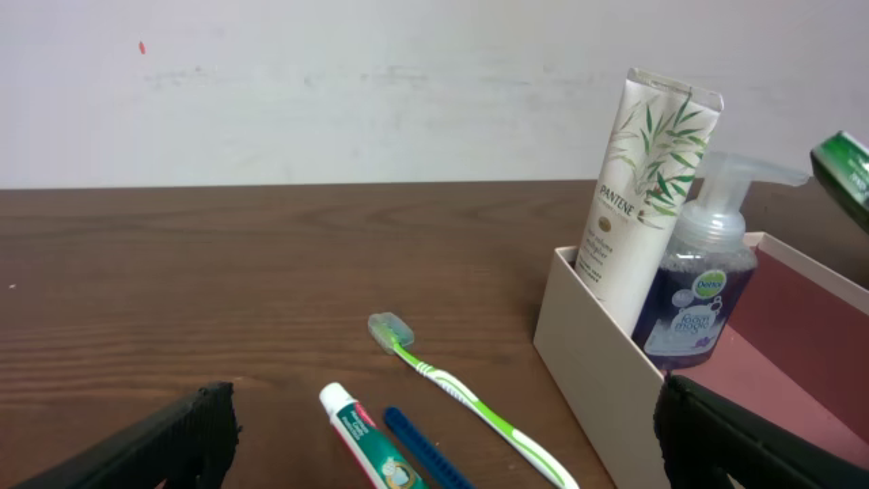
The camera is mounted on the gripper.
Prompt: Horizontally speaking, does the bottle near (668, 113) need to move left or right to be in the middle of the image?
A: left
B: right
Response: A

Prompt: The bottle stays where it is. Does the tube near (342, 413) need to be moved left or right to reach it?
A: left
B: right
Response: B

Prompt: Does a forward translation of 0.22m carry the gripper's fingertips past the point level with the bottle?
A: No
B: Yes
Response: B

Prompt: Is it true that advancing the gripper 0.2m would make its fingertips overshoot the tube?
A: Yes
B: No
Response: A

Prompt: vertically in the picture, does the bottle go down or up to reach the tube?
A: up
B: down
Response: B

